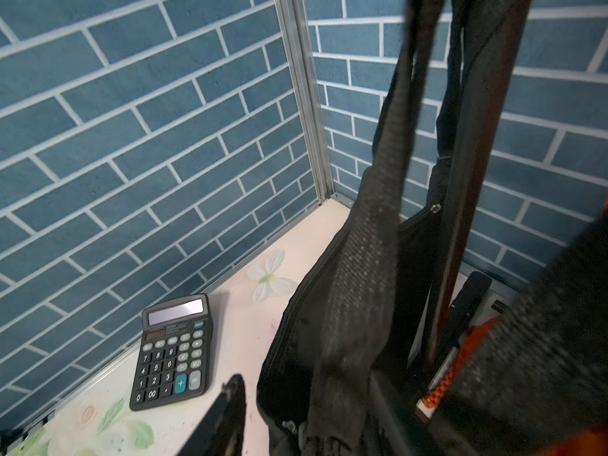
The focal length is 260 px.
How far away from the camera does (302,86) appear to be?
468 millimetres

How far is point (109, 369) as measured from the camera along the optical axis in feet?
1.382

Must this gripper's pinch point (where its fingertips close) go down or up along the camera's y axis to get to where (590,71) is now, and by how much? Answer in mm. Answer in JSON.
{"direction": "up", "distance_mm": 172}

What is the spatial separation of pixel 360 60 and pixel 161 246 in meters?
0.419

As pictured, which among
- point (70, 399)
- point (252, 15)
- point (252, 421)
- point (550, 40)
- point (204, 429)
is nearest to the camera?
point (204, 429)

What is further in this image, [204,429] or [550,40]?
[550,40]

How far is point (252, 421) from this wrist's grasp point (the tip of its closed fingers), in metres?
0.300

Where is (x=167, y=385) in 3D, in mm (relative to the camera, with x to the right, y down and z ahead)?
(-198, 212, 360)

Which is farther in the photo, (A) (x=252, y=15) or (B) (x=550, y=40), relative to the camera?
(A) (x=252, y=15)

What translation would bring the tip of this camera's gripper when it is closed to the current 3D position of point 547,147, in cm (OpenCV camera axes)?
(24.4, -12.8, 16.9)

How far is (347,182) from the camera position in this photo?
571 millimetres

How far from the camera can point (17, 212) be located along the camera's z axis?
0.306 meters

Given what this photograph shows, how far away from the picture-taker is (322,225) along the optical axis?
1.791 feet

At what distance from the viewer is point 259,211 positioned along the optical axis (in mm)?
540

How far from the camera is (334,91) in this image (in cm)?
45.4

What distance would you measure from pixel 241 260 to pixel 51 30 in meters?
0.389

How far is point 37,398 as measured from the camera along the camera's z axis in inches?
16.17

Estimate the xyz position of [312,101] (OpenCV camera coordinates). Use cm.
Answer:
(1.6, -22.1, 48.8)

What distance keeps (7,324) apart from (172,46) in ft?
1.377

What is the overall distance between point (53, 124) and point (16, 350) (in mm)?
317

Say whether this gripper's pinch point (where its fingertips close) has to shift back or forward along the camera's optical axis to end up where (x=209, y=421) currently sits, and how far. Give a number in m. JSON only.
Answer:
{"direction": "back", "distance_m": 0.024}

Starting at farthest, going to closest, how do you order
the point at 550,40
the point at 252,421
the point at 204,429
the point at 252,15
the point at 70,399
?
1. the point at 70,399
2. the point at 252,15
3. the point at 252,421
4. the point at 550,40
5. the point at 204,429

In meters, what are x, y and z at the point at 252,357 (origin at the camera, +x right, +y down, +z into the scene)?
(-0.077, 0.182, 0.381)

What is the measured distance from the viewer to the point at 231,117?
16.61 inches

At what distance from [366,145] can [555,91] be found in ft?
0.831

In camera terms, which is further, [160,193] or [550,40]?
[160,193]

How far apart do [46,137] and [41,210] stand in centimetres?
8.7
